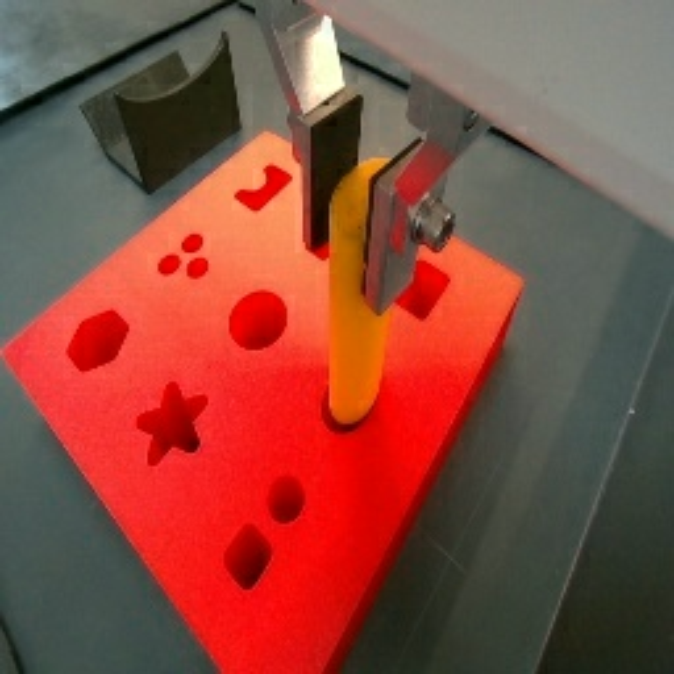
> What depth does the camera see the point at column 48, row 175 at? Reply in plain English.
Along the camera's viewing axis, the point at column 48, row 175 is 41.8 cm out.
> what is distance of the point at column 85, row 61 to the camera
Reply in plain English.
Along the camera's viewing axis, the point at column 85, row 61 is 51.4 cm out.
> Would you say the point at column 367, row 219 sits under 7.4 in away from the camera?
Yes
